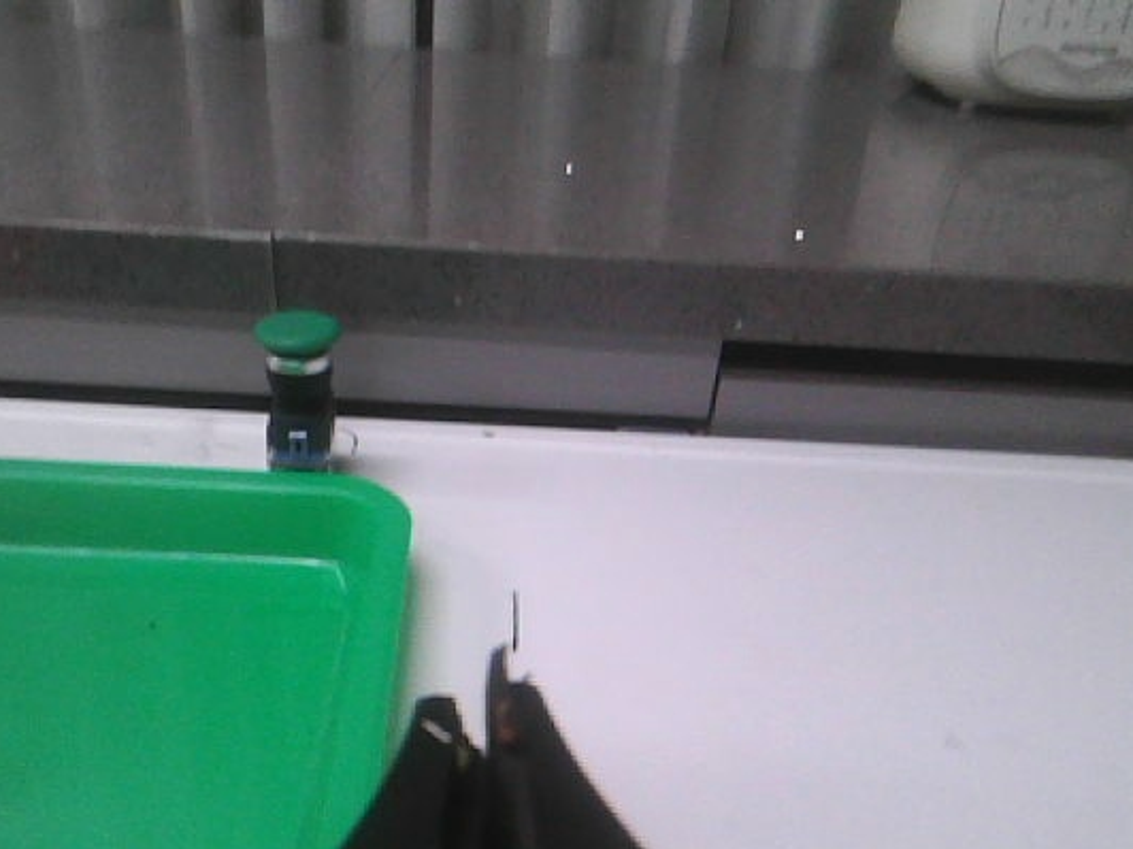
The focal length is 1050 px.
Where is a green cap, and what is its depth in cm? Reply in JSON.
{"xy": [290, 335], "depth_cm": 46.0}
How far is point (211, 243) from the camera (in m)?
0.508
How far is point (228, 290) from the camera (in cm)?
51.9
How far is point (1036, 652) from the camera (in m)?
0.408
